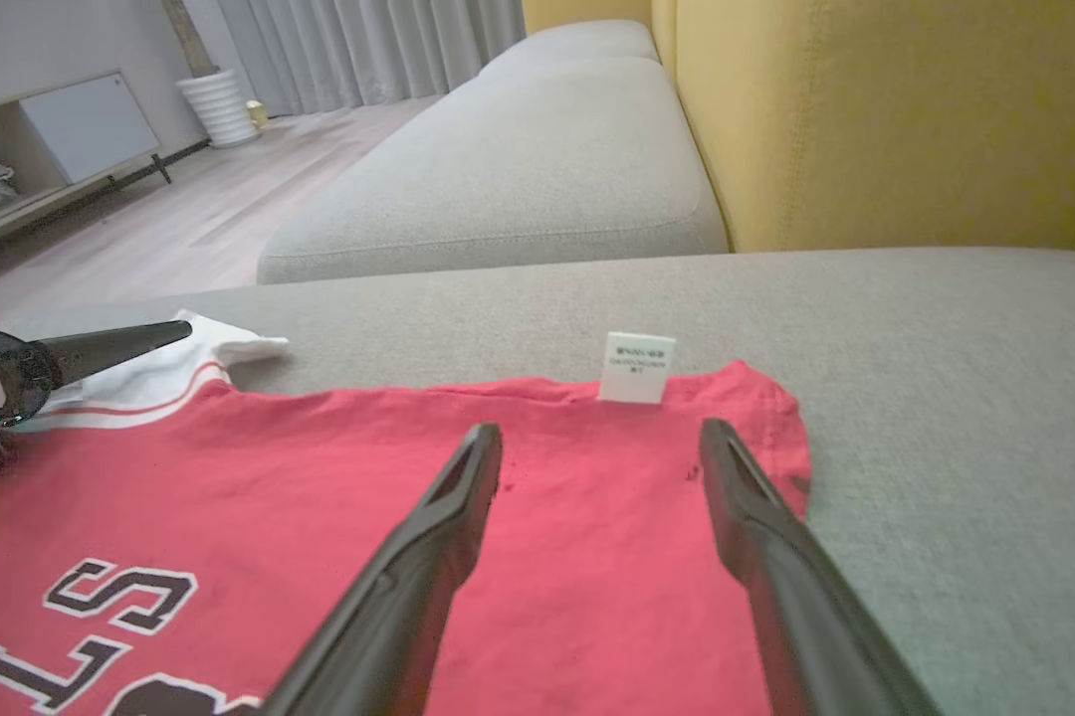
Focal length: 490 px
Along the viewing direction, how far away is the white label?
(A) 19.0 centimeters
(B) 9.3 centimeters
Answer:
A
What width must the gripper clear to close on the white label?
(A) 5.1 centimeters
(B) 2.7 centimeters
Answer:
B
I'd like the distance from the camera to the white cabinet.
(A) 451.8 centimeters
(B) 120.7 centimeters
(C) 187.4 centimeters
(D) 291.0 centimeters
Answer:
C
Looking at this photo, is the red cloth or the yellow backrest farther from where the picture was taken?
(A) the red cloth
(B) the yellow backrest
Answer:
B
